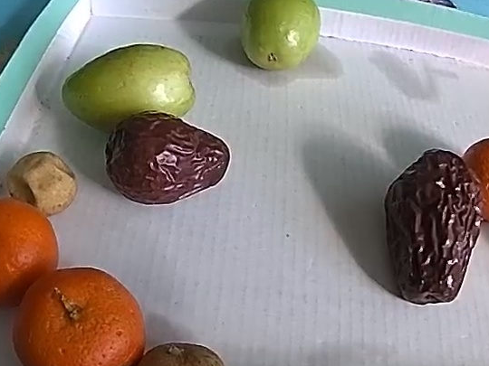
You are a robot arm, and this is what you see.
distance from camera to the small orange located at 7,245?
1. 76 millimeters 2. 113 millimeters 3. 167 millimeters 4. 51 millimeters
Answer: 3.
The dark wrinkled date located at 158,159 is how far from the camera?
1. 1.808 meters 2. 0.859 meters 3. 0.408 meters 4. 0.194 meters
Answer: 4.
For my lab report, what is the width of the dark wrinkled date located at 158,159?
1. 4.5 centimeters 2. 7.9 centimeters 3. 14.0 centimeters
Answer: 1.
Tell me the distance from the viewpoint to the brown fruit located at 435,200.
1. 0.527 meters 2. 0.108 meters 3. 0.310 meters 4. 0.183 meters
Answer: 4.
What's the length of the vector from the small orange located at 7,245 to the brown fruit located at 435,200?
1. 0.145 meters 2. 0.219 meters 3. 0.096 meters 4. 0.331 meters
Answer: 1.
